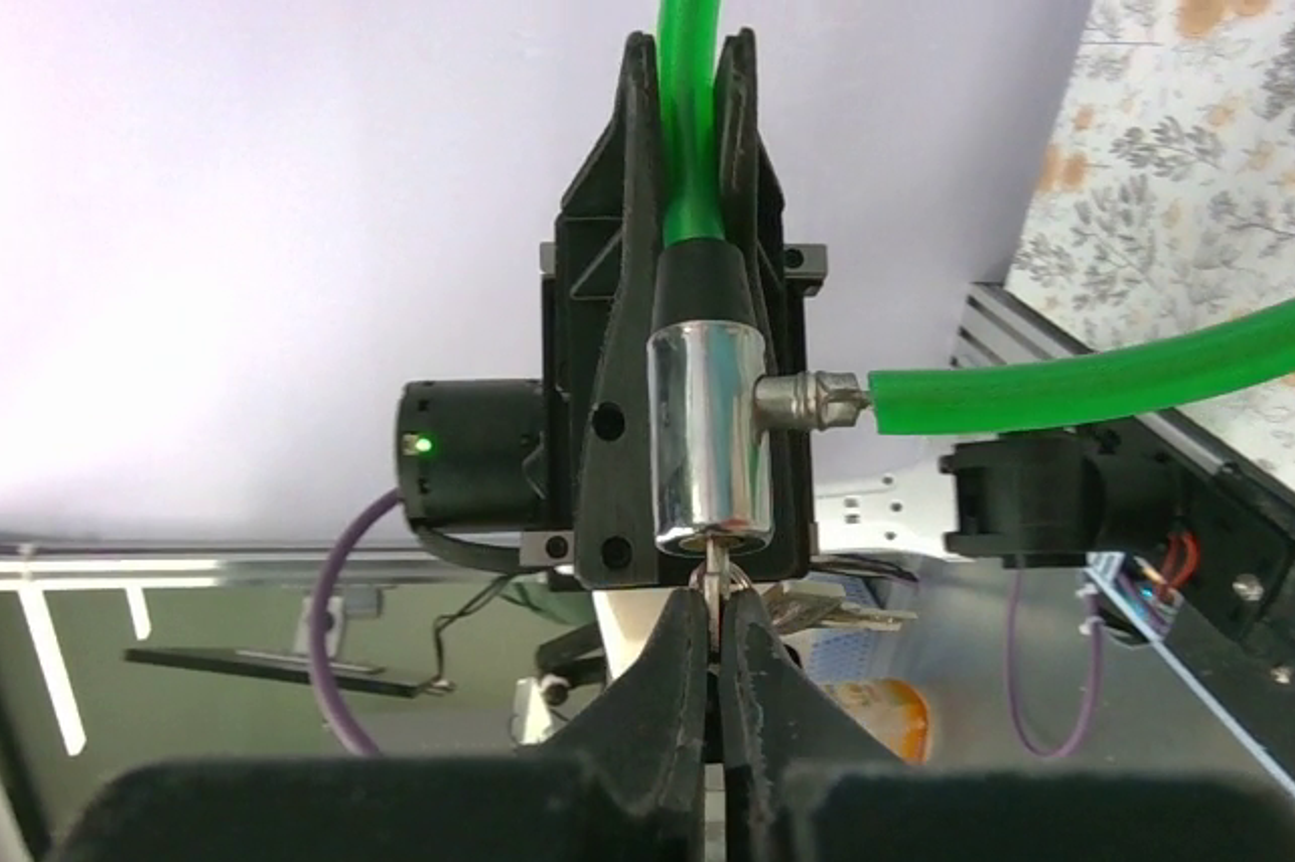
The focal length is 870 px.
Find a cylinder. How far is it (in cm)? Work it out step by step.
Position in the image: (701, 353)
Opposite edges: (705, 320), (713, 537)
Size in the image = sqrt((713 - 705)**2 + (537 - 320)**2) = 217 px
Actual size ~ 3.9 cm
Depth = focal length * actual size / size in the image = 870 * 3.9 / 217 = 15.6 cm
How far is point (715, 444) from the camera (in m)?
0.149
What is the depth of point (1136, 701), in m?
0.576
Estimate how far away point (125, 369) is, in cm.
68.0
